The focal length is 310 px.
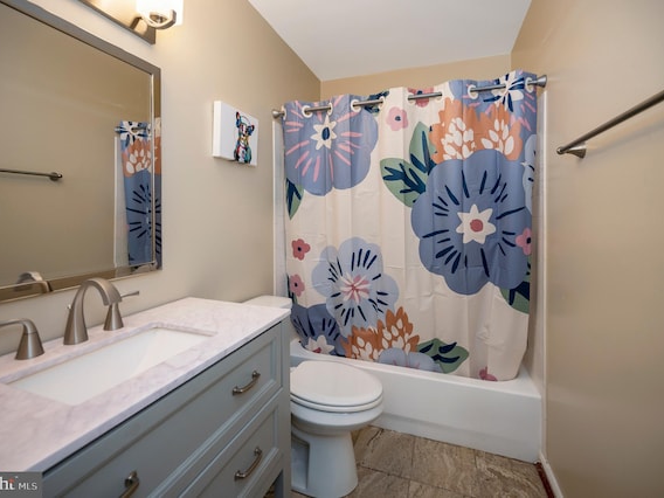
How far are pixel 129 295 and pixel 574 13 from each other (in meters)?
1.87

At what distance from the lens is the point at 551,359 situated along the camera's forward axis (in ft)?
4.67

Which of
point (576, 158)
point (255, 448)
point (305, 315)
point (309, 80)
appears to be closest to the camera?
point (255, 448)

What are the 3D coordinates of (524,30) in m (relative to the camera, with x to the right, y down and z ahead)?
(1.10, -1.25, 1.77)

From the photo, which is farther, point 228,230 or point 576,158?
point 228,230

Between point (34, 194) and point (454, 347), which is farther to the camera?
point (454, 347)

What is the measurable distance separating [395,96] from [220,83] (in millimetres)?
922

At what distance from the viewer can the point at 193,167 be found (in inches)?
54.1

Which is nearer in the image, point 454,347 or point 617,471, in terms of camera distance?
point 617,471

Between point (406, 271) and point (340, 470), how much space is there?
101 centimetres

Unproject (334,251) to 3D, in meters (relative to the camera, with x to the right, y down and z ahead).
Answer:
(0.02, 0.02, 1.92)

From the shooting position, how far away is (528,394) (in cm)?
152

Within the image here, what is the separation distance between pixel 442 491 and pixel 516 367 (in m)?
0.71

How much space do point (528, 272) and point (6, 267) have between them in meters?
1.99

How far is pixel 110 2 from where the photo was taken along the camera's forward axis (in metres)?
1.03

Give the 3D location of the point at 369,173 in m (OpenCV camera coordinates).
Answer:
(0.22, -0.44, 1.80)

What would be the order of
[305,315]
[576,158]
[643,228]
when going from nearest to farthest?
[643,228] → [576,158] → [305,315]

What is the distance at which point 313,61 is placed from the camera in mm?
2294

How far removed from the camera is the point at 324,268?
1.94 m

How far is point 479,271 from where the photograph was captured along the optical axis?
1649 mm

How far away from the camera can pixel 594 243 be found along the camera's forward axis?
1.03m

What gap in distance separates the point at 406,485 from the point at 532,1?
246cm

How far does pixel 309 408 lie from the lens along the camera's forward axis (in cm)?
131
